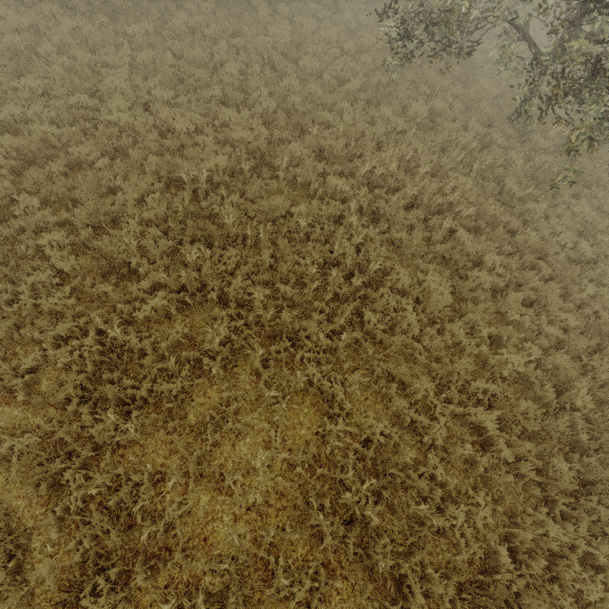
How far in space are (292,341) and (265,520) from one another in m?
2.88

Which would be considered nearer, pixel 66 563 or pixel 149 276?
pixel 66 563

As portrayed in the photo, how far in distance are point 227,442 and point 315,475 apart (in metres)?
1.49

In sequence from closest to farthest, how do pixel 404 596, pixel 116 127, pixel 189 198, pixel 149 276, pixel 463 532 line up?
pixel 404 596 < pixel 463 532 < pixel 149 276 < pixel 189 198 < pixel 116 127

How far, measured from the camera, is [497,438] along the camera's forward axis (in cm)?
525

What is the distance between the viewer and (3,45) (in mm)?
8836

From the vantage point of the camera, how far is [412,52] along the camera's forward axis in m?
10.5

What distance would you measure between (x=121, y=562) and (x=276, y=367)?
3.38 metres

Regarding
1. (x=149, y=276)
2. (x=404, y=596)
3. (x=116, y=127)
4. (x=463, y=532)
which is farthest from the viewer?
(x=116, y=127)

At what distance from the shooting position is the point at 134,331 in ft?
17.4

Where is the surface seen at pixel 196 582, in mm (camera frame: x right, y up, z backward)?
(-1441, -3713, -4062)

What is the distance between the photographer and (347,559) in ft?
14.5

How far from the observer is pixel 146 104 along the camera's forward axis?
9008mm

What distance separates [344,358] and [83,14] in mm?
15853

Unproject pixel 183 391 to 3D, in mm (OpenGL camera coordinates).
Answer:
(-2089, -1499, -5242)

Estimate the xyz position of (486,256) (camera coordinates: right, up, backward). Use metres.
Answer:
(4.21, 1.11, -7.03)

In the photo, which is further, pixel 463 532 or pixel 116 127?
pixel 116 127

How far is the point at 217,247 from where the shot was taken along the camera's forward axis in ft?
20.9

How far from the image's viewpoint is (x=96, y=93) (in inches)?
347

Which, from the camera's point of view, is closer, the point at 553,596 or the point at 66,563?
the point at 66,563

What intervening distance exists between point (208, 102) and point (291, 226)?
558 cm

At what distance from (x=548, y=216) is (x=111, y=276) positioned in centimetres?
1138

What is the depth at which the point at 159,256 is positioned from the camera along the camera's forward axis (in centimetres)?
629
